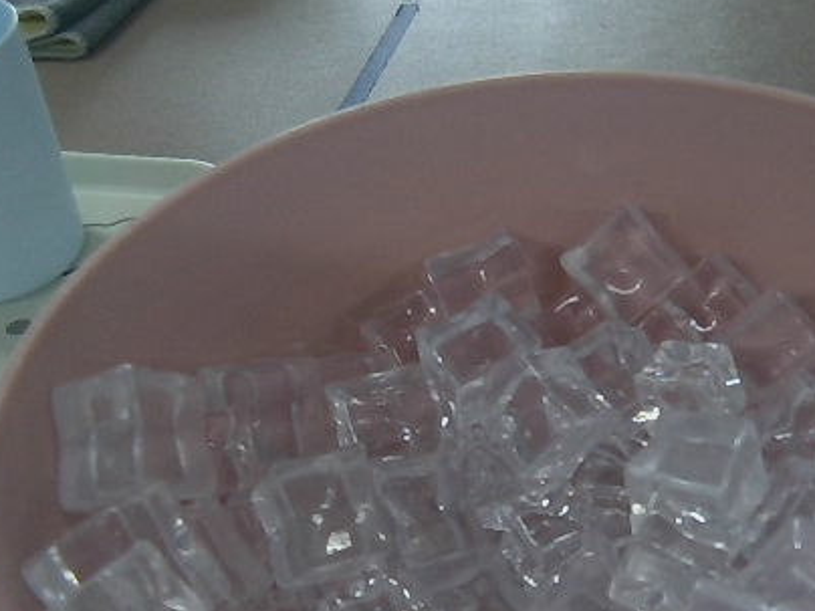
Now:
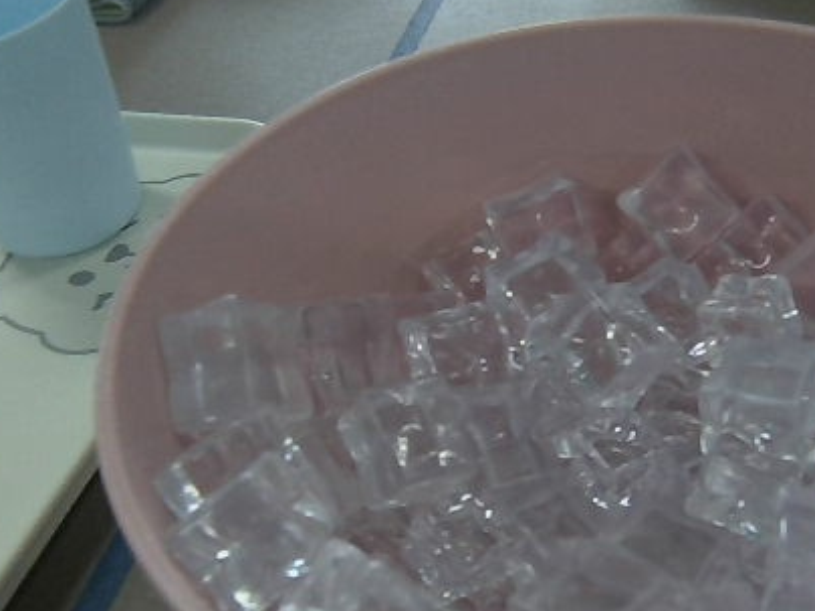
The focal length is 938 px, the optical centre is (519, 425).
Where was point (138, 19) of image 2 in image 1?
[94, 54]
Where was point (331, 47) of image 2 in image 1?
[289, 83]
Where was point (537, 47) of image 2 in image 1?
[479, 97]
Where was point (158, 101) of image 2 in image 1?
[109, 140]
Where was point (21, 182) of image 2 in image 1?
out of view
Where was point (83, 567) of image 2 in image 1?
out of view
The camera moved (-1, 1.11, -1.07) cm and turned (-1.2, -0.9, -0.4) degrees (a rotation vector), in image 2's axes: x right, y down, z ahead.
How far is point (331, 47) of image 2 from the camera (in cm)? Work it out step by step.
Same point in image 1: (289, 83)
Lens distortion: small
Without the rotation = (289, 83) rotated by (1.2, 0.9, 0.4) degrees = (305, 60)
Parallax in x = 305 - 331 = -26 px
Pixels from centre = 305 - 519 = -214 px
Depth = (focal length * move right - pixels from centre * move ahead) / parallax = (938 * (-1) - (-214) * (-1.07)) / (-26) = (-938 - 228.98) / (-26) = -1166.98 / (-26) = 44.9 cm
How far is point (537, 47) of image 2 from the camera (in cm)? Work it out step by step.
Same point in image 1: (479, 97)
Lens distortion: small
Without the rotation = (479, 97) rotated by (1.2, 0.9, 0.4) degrees = (496, 75)
Parallax in x = 496 - 537 = -41 px
Pixels from centre = 496 - 519 = -23 px
Depth = (focal length * move right - pixels from centre * move ahead) / parallax = (938 * (-1) - (-23) * (-1.07)) / (-41) = (-938 - 24.61) / (-41) = -962.61 / (-41) = 23.5 cm
